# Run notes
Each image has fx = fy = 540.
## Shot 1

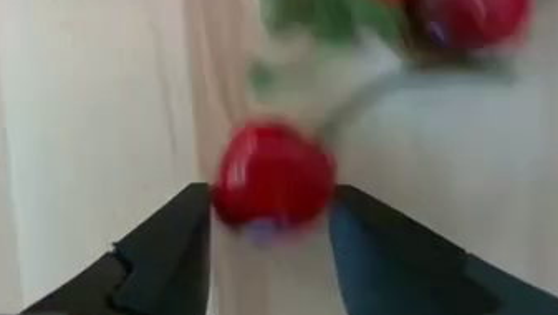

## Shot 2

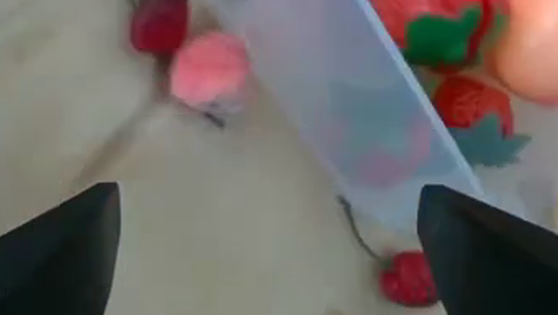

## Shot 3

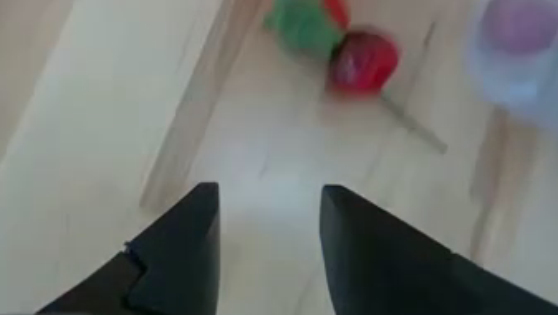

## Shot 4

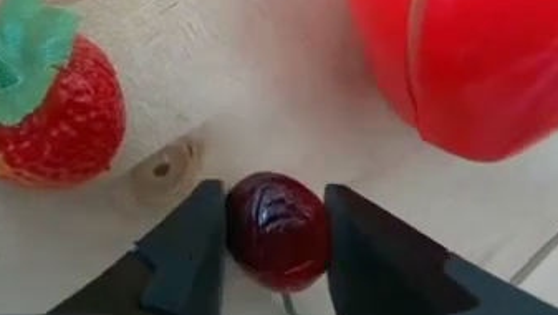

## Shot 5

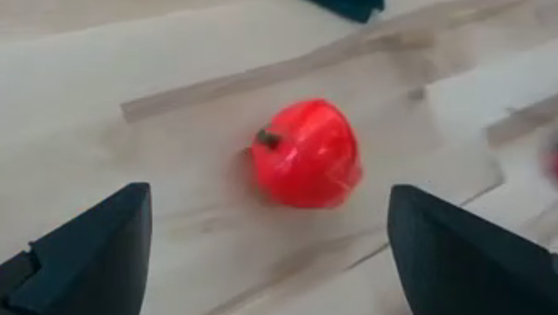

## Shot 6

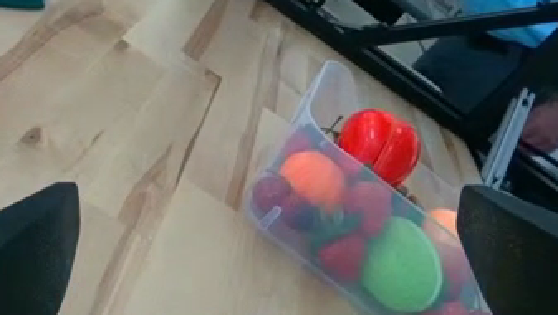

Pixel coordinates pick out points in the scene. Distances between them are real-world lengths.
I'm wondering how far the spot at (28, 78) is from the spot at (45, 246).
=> 7.2in
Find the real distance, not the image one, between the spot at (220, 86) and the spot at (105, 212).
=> 5.5in
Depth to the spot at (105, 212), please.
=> 8.9in
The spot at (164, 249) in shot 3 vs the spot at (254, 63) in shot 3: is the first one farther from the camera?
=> no
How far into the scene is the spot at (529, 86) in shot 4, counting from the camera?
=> 3.4in
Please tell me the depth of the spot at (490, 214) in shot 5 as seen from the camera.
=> 16.0in
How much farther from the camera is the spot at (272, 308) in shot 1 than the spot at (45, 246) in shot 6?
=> 1.2in
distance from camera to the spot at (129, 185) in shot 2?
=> 6.7in
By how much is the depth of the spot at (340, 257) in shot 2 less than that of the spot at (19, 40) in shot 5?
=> 1.6in
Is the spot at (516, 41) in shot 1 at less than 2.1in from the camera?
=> no
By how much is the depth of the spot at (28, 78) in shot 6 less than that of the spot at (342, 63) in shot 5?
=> 4.6in
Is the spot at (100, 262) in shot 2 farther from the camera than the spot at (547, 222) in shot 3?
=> no
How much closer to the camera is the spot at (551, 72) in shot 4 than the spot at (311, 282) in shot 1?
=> 1.3in
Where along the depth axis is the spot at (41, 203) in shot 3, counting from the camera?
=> 6.3in
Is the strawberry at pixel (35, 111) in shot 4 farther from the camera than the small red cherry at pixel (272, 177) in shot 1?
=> no
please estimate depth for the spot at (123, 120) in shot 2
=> 6.6in
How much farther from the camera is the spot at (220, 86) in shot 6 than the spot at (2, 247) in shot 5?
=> 4.3in
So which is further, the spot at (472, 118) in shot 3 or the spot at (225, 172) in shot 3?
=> the spot at (472, 118) in shot 3
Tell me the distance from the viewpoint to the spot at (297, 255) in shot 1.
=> 4.6in
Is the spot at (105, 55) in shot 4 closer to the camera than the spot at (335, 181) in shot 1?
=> yes
